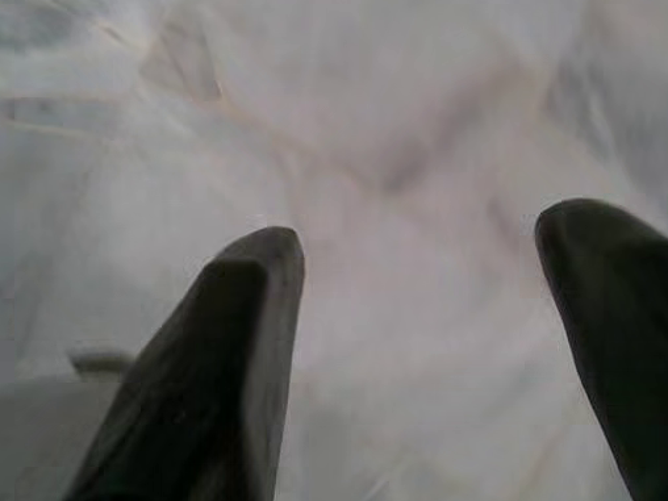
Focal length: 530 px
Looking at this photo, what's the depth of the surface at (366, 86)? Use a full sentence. The z-distance from the camera to the surface at (366, 86) is 25.9 in.
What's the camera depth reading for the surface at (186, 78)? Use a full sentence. Seen from the camera, the surface at (186, 78) lies at a depth of 25.4 in.
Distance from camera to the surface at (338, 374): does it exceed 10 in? Yes.
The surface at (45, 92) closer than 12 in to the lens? No.
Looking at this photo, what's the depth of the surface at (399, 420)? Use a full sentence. In this image, the depth of the surface at (399, 420) is roughly 26.7 in.
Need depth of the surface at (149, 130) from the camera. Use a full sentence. From the lens, the surface at (149, 130) is about 25.3 in away.
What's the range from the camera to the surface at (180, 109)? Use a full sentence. The camera is separated from the surface at (180, 109) by 25.4 in.
